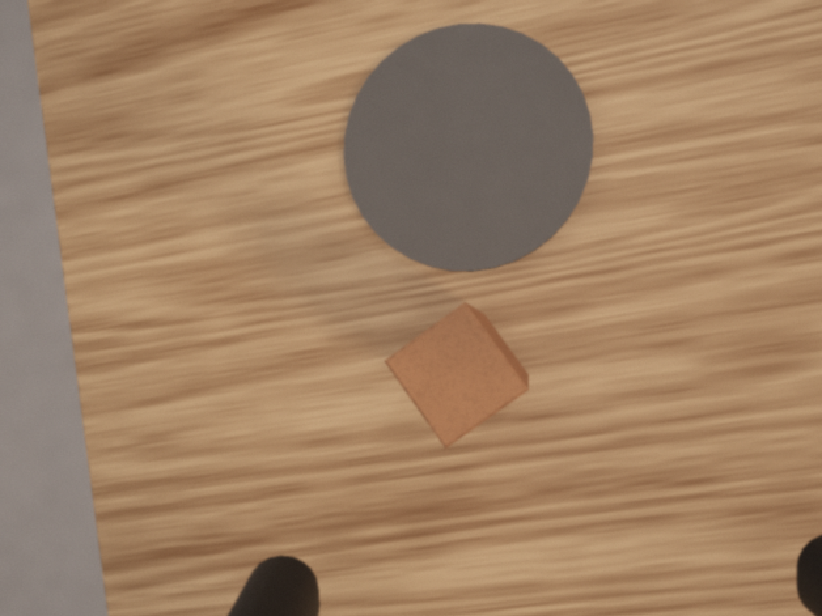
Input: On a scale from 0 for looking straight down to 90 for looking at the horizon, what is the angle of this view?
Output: 9°
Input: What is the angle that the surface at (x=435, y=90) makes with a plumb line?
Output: 90°
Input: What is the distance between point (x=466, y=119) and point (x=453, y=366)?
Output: 13.3 centimeters
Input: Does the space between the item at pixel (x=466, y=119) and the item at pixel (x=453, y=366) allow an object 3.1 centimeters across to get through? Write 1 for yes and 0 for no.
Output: 0
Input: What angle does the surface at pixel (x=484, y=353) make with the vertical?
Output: 90°
